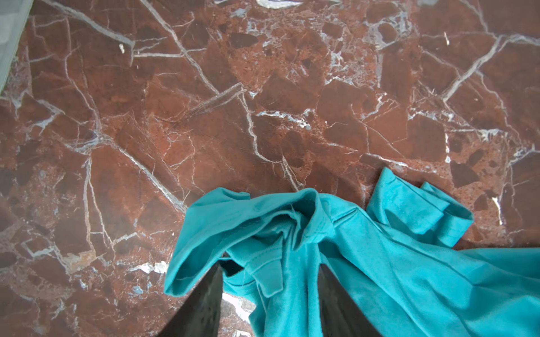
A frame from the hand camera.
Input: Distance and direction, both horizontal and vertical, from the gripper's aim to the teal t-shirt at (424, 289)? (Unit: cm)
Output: 12.7 to the right; 6.3 down
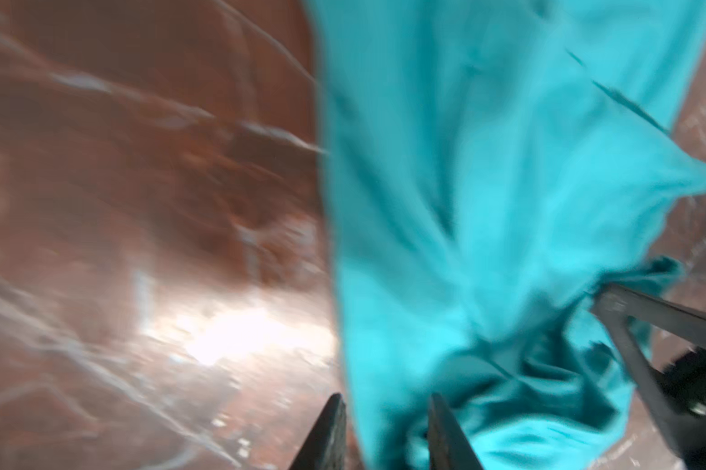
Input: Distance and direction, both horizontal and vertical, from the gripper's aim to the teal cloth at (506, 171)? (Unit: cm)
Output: 5.1 to the right; 5.4 up
